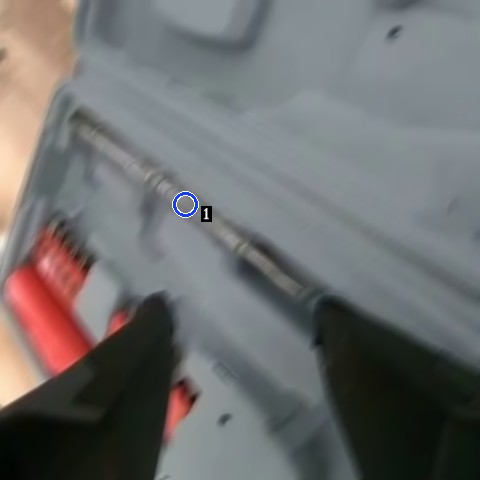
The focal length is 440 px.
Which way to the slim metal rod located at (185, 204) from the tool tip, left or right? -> Left.
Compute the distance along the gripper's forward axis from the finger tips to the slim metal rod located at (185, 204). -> 41 millimetres.
